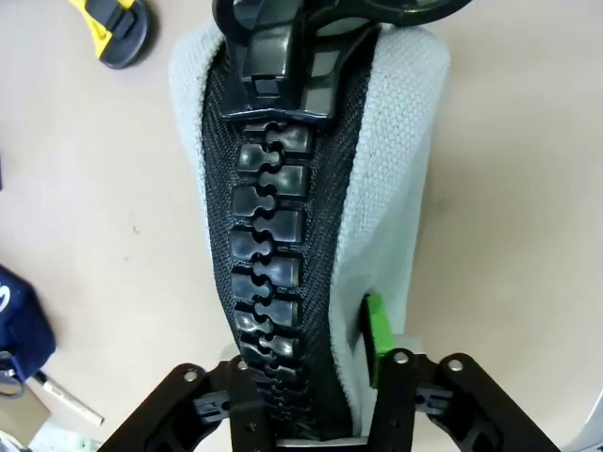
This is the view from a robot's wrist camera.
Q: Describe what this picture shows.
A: A light grey fabric item with a large black zipper stands on a pale surface between black gripper fingers, with a yellow and black object, a dark blue item and a white pen-like object around it.
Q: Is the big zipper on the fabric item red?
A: No, the big zipper is black.
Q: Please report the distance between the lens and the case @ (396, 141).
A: 2.8in
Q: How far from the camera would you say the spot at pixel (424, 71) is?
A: 2.7in
